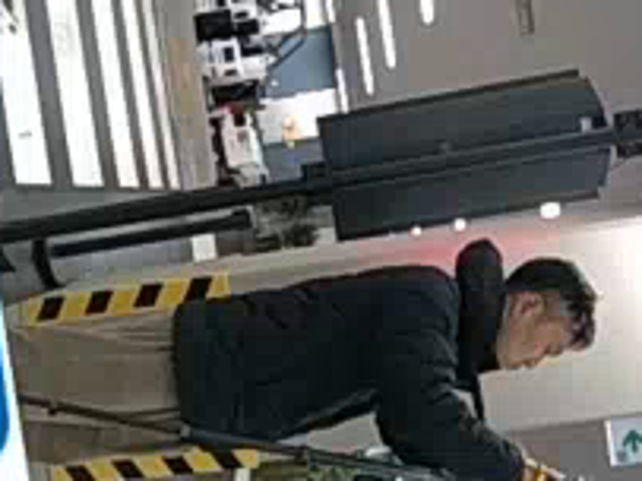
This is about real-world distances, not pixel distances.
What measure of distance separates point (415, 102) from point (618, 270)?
1.144 meters

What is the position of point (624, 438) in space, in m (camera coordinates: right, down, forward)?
(1.473, 0.972, 3.645)

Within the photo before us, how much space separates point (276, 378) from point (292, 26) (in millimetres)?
6000

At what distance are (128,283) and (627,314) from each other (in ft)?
5.837

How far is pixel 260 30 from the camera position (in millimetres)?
6932

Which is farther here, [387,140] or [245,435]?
[387,140]

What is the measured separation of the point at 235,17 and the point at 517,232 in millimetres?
5152

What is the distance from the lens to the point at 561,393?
257.0 cm

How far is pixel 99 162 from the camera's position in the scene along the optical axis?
3814mm

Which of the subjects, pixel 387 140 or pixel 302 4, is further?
pixel 302 4

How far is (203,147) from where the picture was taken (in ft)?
22.985

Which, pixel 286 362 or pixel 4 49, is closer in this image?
pixel 286 362

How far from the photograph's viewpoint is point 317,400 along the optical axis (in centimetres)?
151.0

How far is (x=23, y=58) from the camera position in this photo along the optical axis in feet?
9.366

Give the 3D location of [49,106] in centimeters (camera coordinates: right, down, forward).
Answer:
(-128.7, -63.6, 308.4)

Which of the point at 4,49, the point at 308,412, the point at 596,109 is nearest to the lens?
the point at 308,412

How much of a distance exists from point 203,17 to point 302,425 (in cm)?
610.2

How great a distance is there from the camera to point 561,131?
1774 millimetres

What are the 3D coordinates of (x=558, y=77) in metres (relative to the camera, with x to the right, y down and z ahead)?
(0.598, -0.420, 1.836)

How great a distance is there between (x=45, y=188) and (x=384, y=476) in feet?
6.894

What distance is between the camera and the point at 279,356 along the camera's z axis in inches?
58.69

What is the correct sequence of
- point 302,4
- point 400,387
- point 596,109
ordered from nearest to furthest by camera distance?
point 400,387
point 596,109
point 302,4

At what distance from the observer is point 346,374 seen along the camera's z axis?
1.496 metres
